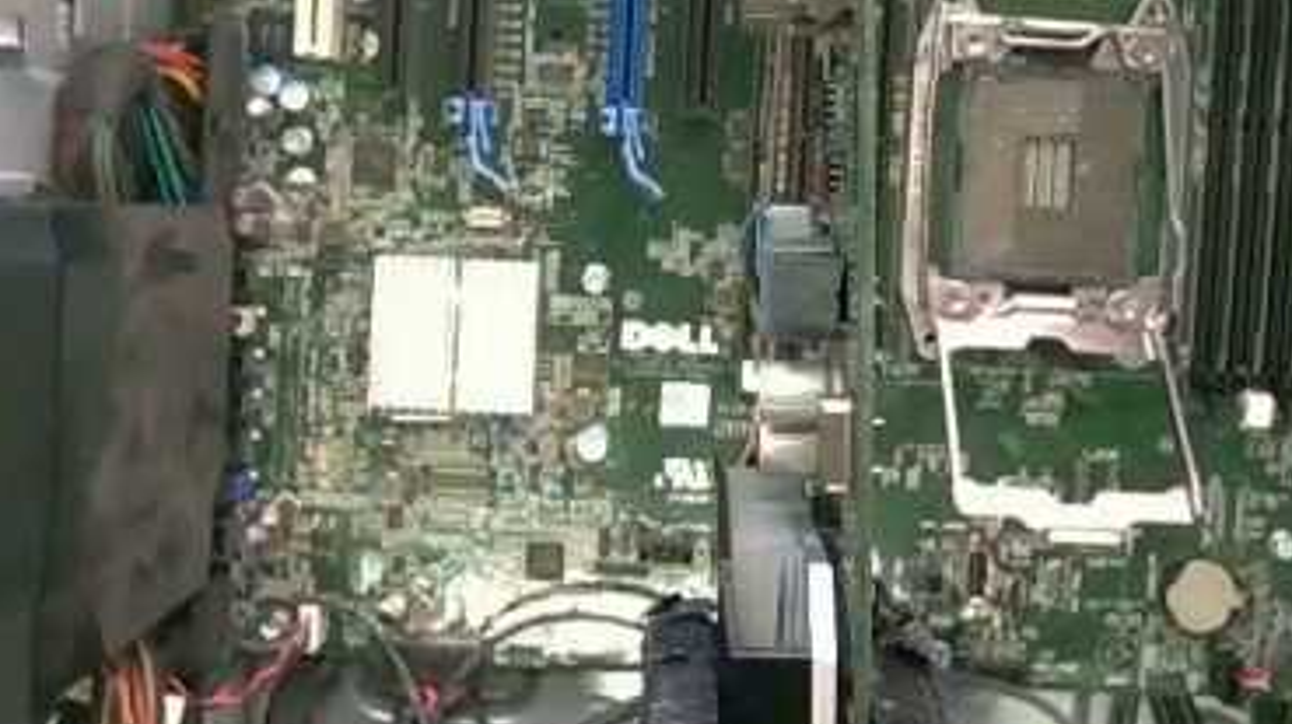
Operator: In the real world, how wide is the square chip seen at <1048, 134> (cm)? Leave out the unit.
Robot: 5.0
